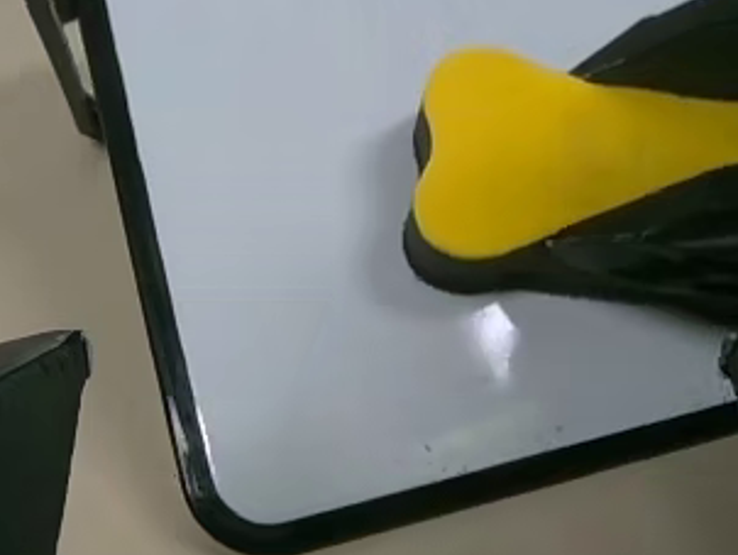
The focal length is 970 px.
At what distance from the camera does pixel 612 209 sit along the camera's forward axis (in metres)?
0.144

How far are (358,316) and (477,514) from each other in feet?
0.125

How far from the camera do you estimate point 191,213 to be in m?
0.165

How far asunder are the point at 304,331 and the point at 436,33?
0.203 feet

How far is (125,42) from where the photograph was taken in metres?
0.174

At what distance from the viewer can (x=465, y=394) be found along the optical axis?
16.0 centimetres

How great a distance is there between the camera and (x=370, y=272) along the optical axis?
16.5 centimetres

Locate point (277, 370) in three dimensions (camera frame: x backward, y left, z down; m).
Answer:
(-0.158, 0.015, 0.015)

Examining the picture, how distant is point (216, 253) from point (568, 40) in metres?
0.077

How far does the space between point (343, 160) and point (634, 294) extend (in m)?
0.055

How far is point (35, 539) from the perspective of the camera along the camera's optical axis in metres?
0.085

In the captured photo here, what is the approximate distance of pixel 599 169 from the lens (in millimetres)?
157

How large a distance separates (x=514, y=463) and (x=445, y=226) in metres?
0.040

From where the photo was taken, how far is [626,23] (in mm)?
185

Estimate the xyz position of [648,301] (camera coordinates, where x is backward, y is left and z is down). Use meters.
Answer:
(-0.167, -0.047, 0.004)

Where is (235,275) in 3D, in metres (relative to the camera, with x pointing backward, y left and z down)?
(-0.163, 0.022, 0.000)

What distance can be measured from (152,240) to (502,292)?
6.0 centimetres

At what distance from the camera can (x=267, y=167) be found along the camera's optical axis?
16.9cm
